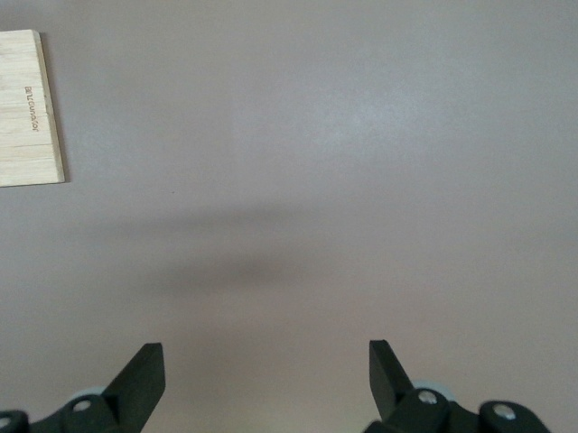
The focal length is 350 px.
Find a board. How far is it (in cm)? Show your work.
Pixel: (31, 161)
Edge pixels: (32, 30), (32, 184)
Span in the image = 184 - 30 = 154 px
True span ≈ 23.7 cm
Depth = focal length × true span / span in the image = 350 × 23.7 / 154 = 53.9 cm
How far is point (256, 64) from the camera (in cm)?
54.2
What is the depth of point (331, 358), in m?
0.62
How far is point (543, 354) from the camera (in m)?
0.60
